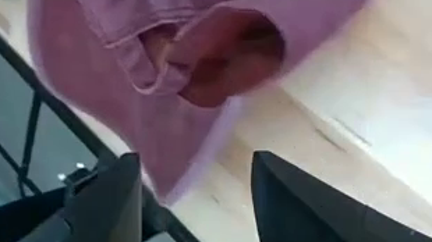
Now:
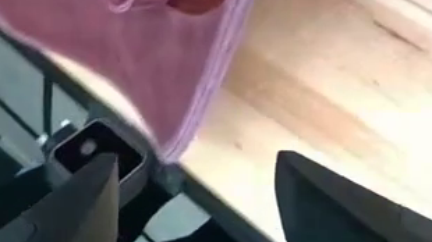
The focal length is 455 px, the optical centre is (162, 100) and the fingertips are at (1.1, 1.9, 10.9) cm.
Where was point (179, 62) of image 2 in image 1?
[182, 136]
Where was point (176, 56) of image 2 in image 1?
[180, 131]
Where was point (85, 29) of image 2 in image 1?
[111, 99]
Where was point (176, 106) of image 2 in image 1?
[176, 167]
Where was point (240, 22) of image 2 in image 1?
[231, 124]
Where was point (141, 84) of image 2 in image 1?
[148, 144]
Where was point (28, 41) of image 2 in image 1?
[63, 100]
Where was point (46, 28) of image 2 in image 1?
[80, 93]
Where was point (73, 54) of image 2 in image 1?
[97, 115]
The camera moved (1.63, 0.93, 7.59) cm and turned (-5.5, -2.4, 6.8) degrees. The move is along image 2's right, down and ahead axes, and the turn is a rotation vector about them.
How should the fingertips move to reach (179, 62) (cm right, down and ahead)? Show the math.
Match in image 1: (182, 136)
Lens distortion: small
With the camera's turn undone = (182, 136) rotated by (5.5, 2.4, -6.8) degrees = (203, 89)
Shift in y = 89 - 62 = 27 px
Pixels from centre = 89 - 100 = -11 px
Depth = (focal length · move down - pixels from centre · move ahead) / shift = (455 · 0.93 - (-11) · 7.59) / 27 = (423.15 - (-83.49)) / 27 = 506.64 / 27 = 18.8 cm
Right of the camera = (x - centre x) · depth / focal length = (179 - 162) · 18.8 / 455 = 0.7 cm
Down from the camera = (y - centre y) · depth / focal length = (62 - 100) · 18.8 / 455 = -1.6 cm
From the fingertips = (right, down, depth) - fingertips = (0.7, -1.6, 18.8) - (1.1, 1.9, 10.9) = (-0.4, -3.5, 7.9) cm
Between the fingers? no
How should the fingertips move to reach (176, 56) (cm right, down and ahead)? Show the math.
Match in image 1: (180, 131)
Lens distortion: small
With the camera's turn undone = (180, 131) rotated by (5.5, 2.4, -6.8) degrees = (200, 84)
Shift in y = 84 - 56 = 28 px
Pixels from centre = 84 - 100 = -16 px
Depth = (focal length · move down - pixels from centre · move ahead) / shift = (455 · 0.93 - (-16) · 7.59) / 28 = (423.15 - (-121.44)) / 28 = 544.59 / 28 = 19.4 cm
Right of the camera = (x - centre x) · depth / focal length = (176 - 162) · 19.4 / 455 = 0.6 cm
Down from the camera = (y - centre y) · depth / focal length = (56 - 100) · 19.4 / 455 = -1.9 cm
From the fingertips = (right, down, depth) - fingertips = (0.6, -1.9, 19.4) - (1.1, 1.9, 10.9) = (-0.5, -3.8, 8.5) cm
Between the fingers? no
